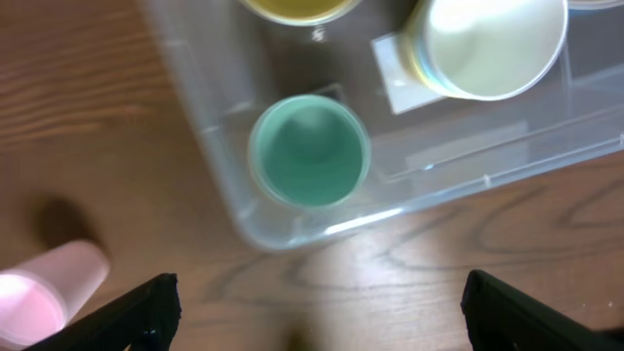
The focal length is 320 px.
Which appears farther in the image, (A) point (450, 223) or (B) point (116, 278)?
(B) point (116, 278)

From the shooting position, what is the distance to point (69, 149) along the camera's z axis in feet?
1.091

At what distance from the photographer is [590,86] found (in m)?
0.301

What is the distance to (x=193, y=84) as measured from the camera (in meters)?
0.313

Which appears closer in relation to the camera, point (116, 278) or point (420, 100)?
point (420, 100)

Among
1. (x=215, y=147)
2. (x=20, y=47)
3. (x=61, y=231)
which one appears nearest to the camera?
(x=215, y=147)

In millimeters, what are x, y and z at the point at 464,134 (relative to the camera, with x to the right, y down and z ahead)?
(151, -42, 317)

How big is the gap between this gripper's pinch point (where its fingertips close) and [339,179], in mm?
130

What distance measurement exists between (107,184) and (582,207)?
513mm

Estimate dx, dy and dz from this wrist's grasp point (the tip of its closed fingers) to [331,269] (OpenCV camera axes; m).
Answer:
(0.020, 0.074, 0.269)

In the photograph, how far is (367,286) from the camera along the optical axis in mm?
369

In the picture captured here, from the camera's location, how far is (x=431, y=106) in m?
0.311

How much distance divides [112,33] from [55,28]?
55mm

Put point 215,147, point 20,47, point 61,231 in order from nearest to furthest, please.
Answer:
point 215,147
point 20,47
point 61,231

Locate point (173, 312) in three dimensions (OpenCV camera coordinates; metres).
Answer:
(-0.043, 0.042, 0.096)

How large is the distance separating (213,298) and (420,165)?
0.285 m

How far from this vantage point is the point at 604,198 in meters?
0.332

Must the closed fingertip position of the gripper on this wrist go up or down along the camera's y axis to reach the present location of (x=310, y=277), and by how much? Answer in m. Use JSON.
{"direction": "down", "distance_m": 0.084}

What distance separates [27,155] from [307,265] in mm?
325

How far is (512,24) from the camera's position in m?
0.189

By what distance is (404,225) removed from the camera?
346 millimetres

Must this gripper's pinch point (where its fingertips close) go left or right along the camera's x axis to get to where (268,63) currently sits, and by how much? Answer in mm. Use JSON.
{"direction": "left", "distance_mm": 43}

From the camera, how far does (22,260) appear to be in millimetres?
370

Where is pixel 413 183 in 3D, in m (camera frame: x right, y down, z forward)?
(0.105, 0.008, 0.333)

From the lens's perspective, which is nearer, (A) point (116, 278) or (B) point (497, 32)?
(B) point (497, 32)

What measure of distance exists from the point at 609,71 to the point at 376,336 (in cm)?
37.1

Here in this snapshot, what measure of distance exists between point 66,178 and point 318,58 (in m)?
0.300
